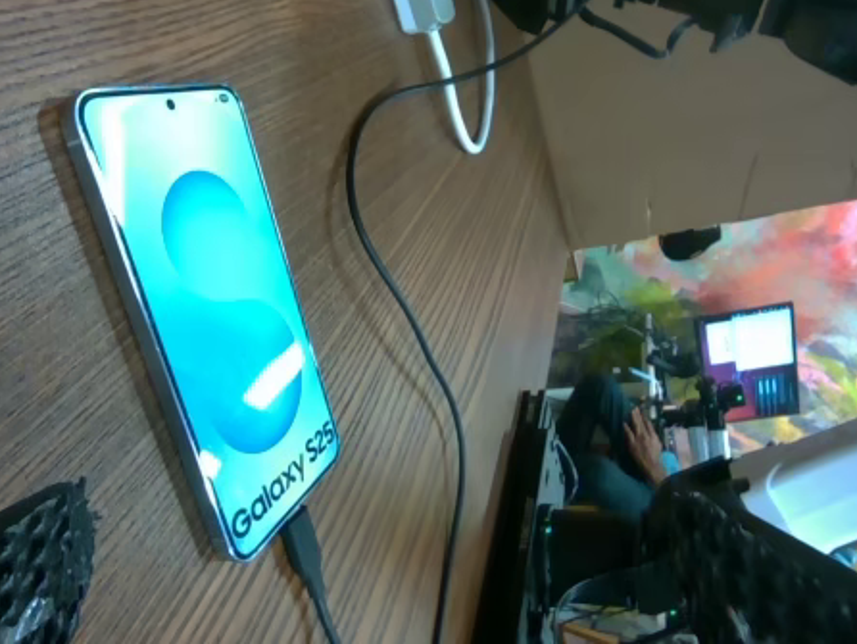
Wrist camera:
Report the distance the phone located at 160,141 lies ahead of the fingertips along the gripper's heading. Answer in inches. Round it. That'd be 4 inches.
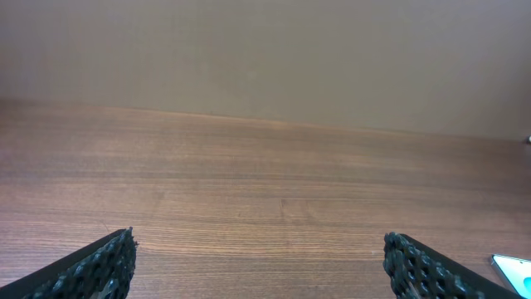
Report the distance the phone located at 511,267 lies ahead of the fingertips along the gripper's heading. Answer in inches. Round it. That'd be 6 inches.
